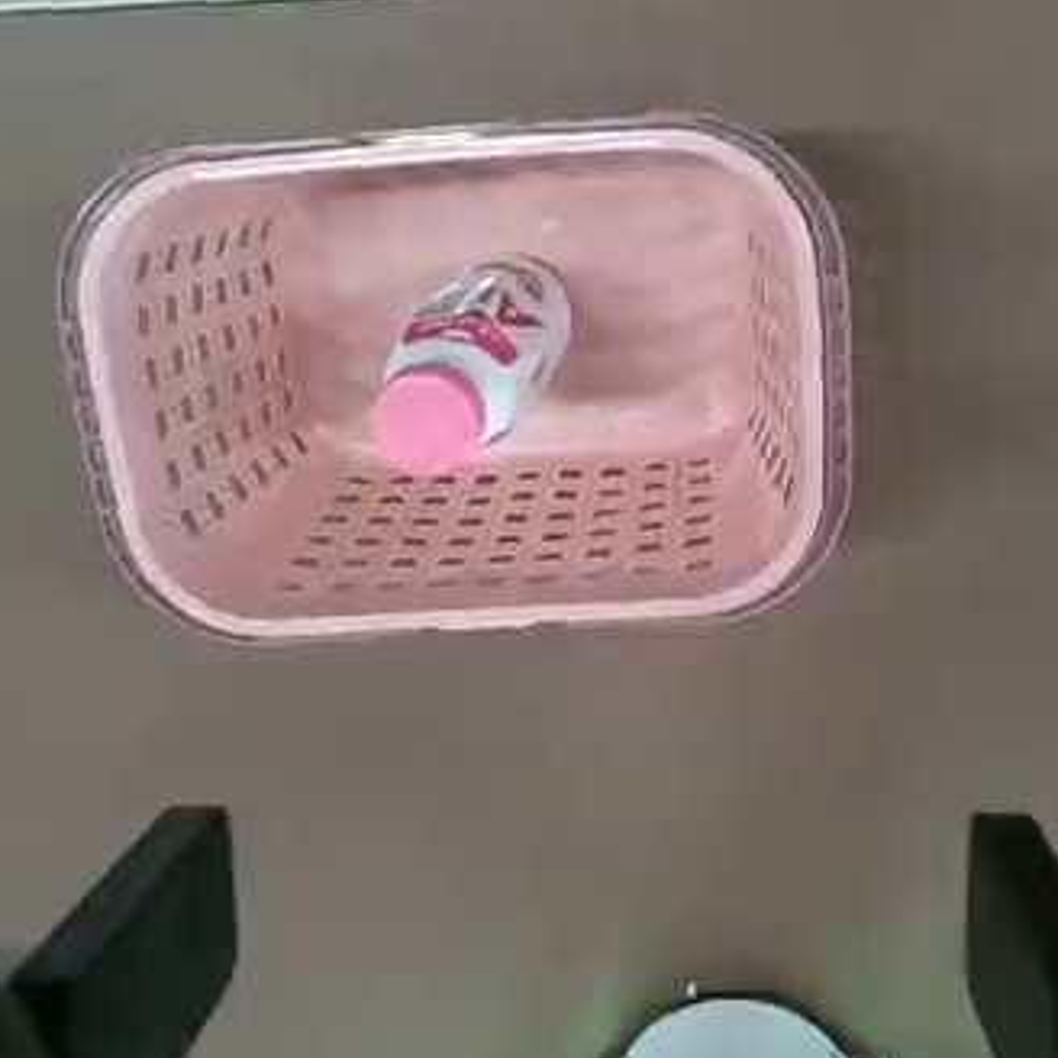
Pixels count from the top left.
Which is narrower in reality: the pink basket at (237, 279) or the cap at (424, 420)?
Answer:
The cap.
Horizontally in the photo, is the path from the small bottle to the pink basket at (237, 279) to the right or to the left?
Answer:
Left.
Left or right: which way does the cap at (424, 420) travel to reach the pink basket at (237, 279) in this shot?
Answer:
Left.
